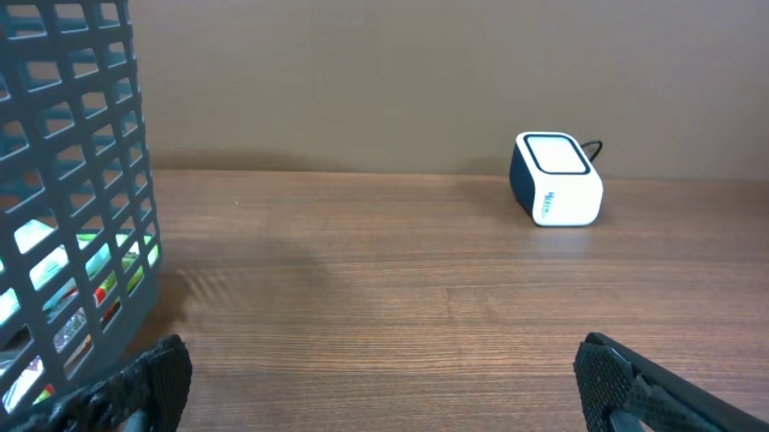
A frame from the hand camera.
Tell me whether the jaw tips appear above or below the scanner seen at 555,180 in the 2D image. Below
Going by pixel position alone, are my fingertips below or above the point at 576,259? Below
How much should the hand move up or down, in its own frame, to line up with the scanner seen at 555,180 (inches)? Down 3.8 inches
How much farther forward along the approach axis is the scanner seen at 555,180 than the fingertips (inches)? Approximately 14.9 inches
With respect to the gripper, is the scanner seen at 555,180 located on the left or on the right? Right
